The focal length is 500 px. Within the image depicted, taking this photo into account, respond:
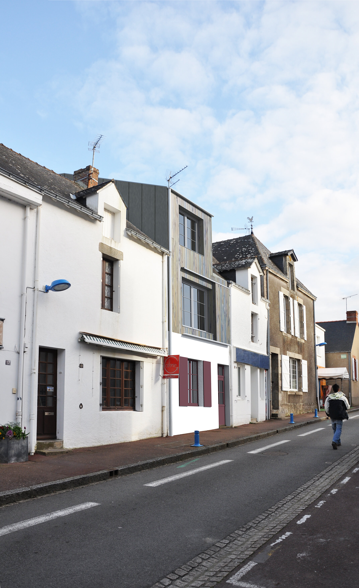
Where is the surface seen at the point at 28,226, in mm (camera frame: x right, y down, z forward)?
(-3363, -1492, 11039)

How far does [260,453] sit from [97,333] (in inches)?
197

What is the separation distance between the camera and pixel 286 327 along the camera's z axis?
27125 millimetres

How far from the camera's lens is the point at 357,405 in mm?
40469

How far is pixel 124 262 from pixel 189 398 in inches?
224

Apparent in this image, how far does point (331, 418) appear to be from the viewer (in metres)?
12.7

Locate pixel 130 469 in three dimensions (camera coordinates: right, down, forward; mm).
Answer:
(-919, 3310, 9367)

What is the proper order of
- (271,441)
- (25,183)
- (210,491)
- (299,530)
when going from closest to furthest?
(299,530), (210,491), (25,183), (271,441)

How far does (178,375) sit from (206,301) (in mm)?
4462

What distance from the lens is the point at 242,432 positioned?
16609 millimetres

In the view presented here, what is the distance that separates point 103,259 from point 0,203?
3.90 m

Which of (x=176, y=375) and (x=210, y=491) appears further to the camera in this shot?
(x=176, y=375)

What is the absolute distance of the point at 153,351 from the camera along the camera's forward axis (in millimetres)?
14789

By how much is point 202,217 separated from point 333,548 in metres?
15.3

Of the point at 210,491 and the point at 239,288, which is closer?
the point at 210,491

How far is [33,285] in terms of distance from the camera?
11023mm

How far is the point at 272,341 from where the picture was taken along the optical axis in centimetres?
2475

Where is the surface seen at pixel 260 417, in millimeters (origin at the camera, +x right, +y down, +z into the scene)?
(3648, 5583, 22484)

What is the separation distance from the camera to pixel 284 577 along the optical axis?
4.05 metres

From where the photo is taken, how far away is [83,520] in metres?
5.71

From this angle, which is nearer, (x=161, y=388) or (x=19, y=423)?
(x=19, y=423)

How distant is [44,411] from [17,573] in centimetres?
750

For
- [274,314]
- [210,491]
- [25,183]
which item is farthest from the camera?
[274,314]
